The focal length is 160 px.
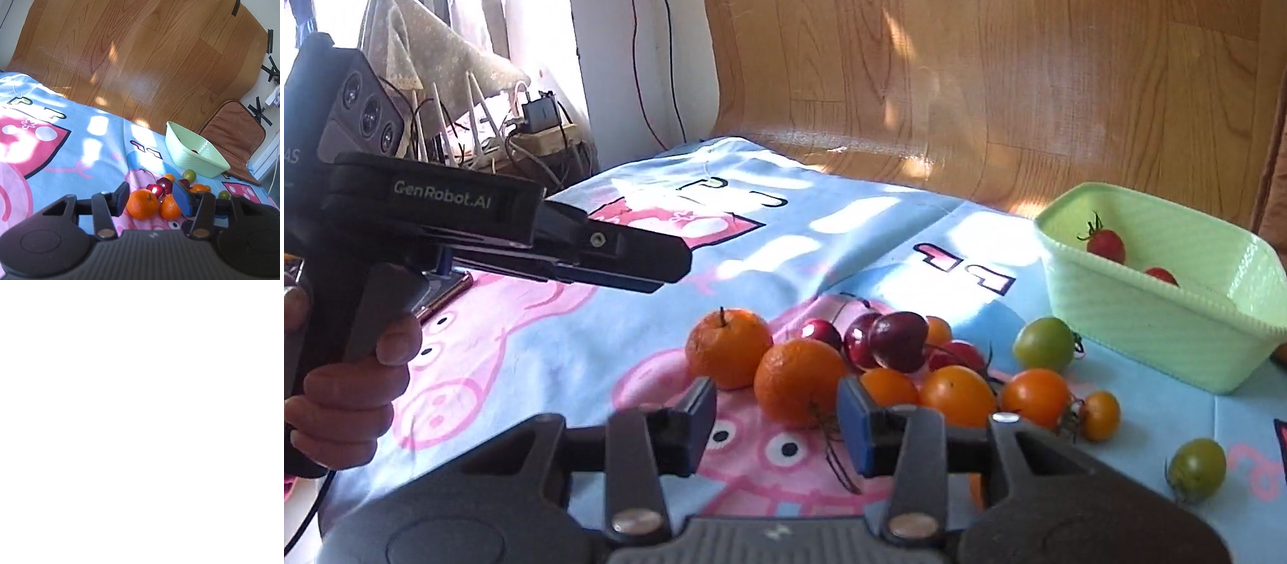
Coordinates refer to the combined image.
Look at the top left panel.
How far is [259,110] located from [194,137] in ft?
1.174

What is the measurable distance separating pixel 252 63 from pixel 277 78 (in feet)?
0.628

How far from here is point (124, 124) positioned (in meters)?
0.404

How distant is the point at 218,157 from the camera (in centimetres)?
42.3

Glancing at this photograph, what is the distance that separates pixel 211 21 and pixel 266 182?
802 mm

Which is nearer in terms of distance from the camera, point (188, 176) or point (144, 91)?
point (188, 176)

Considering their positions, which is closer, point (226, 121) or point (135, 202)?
point (135, 202)

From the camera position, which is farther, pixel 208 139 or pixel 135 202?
pixel 208 139

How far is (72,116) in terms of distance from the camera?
328 millimetres

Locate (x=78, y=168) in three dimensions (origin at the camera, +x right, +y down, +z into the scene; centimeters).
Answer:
(-8.8, 3.9, 21.4)

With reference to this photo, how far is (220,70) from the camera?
16.53 inches

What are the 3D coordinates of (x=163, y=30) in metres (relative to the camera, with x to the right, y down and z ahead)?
(0.057, -0.298, 0.359)

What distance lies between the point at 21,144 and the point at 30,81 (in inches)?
9.58

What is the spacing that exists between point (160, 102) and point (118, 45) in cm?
21.8

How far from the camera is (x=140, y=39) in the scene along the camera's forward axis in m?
0.373

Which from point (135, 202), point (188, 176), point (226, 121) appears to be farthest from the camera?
point (226, 121)

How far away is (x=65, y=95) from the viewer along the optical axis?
394 mm

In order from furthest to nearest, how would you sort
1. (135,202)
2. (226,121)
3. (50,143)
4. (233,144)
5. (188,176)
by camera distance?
(233,144), (226,121), (188,176), (50,143), (135,202)

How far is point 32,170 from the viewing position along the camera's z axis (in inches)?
6.65

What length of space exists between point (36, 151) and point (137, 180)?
0.163 meters

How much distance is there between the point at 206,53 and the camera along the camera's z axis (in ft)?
1.276

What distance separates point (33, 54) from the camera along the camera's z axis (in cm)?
34.9

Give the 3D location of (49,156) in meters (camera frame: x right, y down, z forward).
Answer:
(-0.130, 0.022, 0.202)
